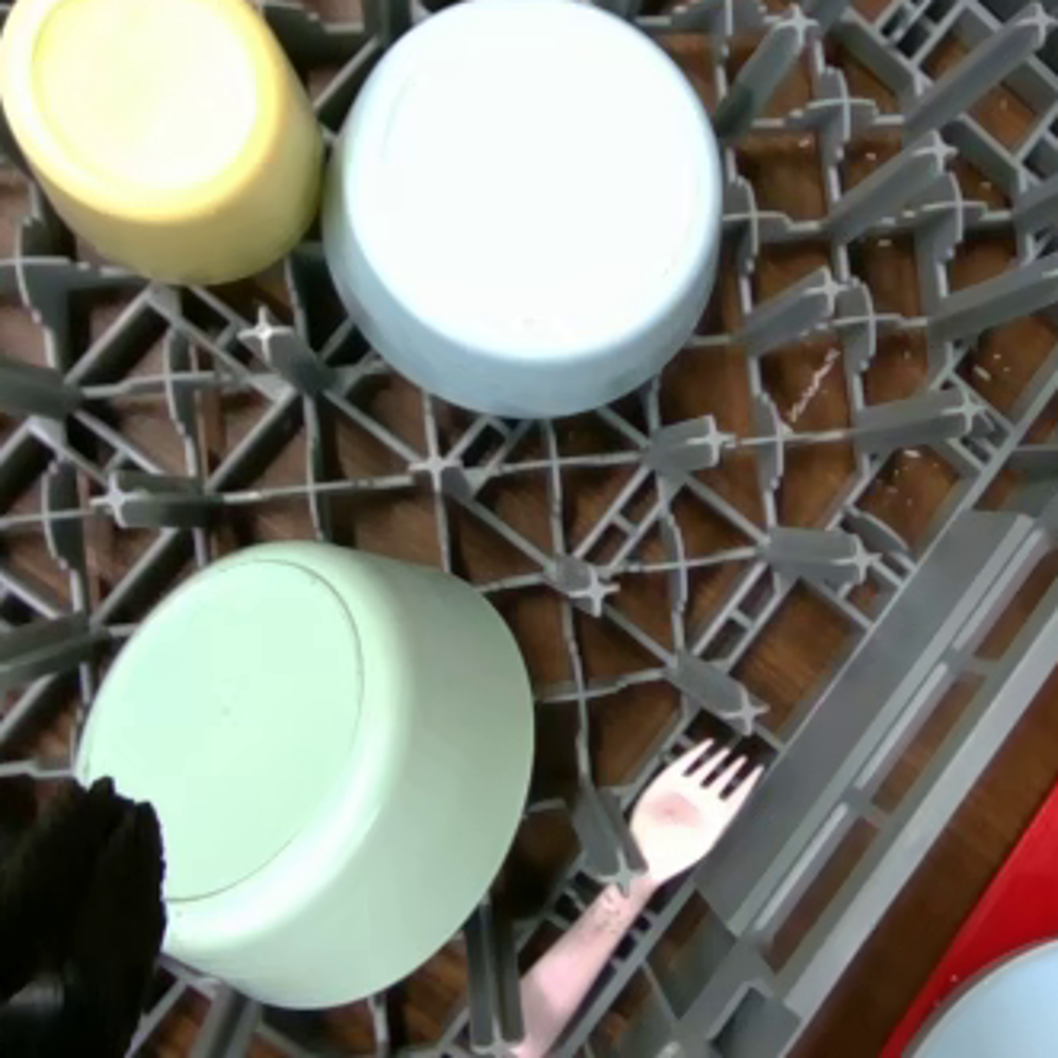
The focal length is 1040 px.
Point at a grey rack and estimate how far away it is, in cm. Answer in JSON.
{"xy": [1050, 116], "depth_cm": 38.5}
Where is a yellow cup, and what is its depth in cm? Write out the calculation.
Location: (155, 103)
Endpoints: (36, 177), (282, 54)
Size in the image = √((282 - 36)² + (177 - 54)²) = 275 px
Real size ≈ 5.8 cm
Distance from the camera = focal length × real size / size in the image = 1040 × 5.8 / 275 = 21.9 cm
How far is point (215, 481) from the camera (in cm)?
32.5
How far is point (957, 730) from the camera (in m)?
0.284
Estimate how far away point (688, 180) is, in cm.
27.5
